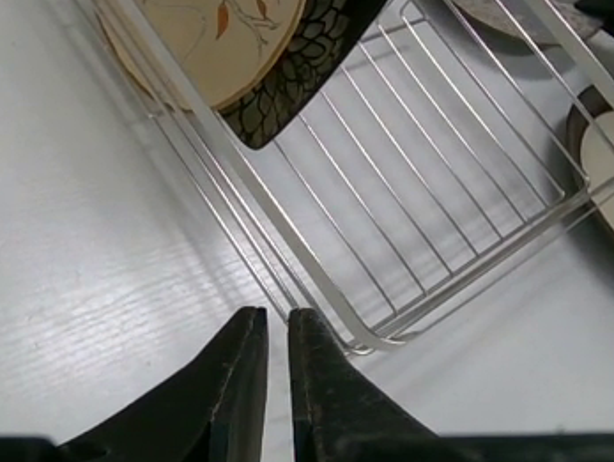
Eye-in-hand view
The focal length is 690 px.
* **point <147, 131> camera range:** 47 cm
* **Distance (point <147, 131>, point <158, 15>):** 8 cm
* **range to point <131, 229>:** 43 cm
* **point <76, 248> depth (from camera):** 41 cm
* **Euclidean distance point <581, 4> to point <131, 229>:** 50 cm
